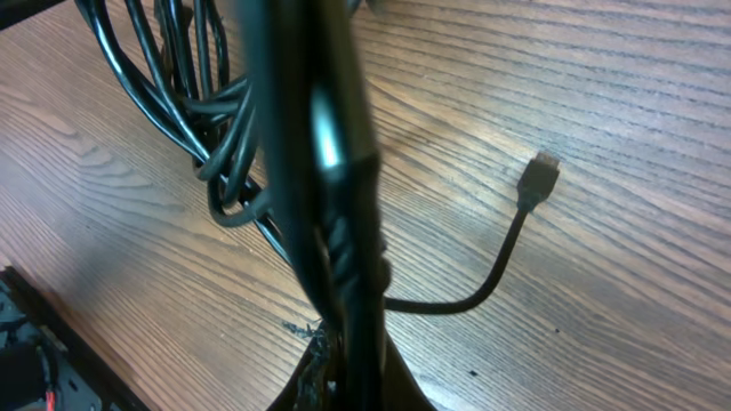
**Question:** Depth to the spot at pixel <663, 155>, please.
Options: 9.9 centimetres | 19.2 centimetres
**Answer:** 19.2 centimetres

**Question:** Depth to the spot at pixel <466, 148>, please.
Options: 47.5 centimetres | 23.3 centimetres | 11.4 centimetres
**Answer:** 23.3 centimetres

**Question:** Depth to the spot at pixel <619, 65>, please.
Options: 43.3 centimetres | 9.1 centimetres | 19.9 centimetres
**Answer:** 19.9 centimetres

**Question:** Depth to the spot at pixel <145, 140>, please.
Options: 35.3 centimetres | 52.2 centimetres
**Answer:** 35.3 centimetres

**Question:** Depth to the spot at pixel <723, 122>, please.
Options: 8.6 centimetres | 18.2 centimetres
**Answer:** 18.2 centimetres

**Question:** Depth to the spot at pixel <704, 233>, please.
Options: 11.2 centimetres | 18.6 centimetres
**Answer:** 18.6 centimetres

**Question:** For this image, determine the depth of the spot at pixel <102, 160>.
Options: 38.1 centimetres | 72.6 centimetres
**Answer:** 38.1 centimetres

